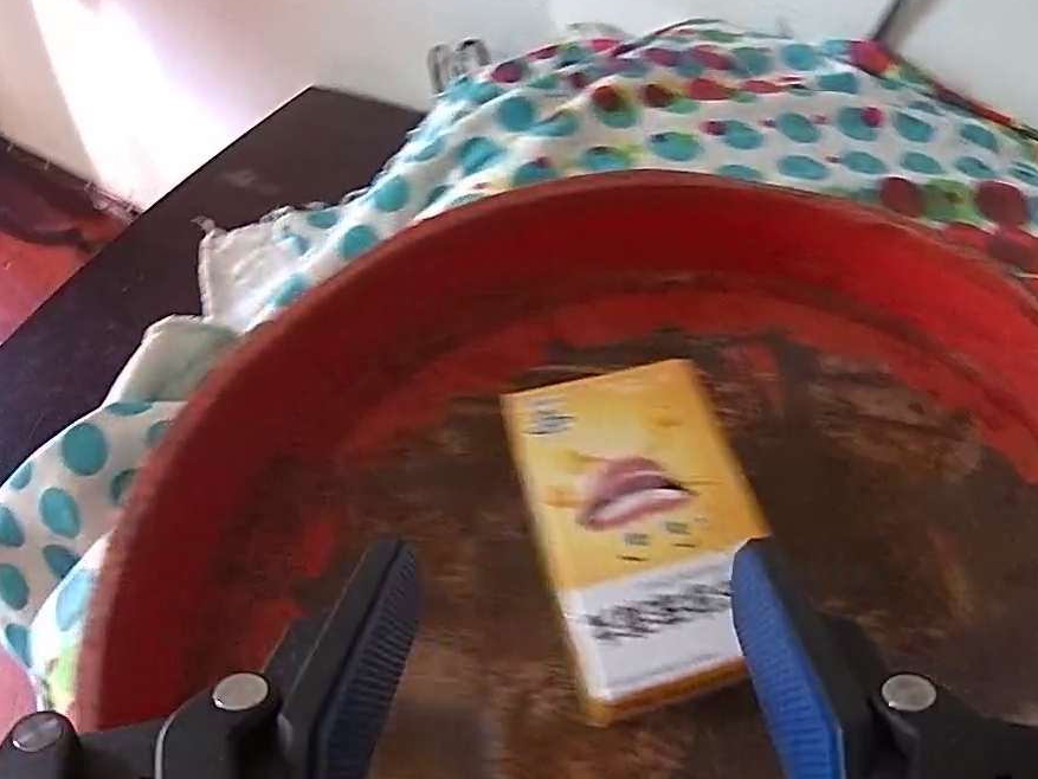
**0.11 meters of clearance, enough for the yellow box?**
Yes

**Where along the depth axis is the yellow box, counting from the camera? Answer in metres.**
It's roughly 0.167 meters from the lens.

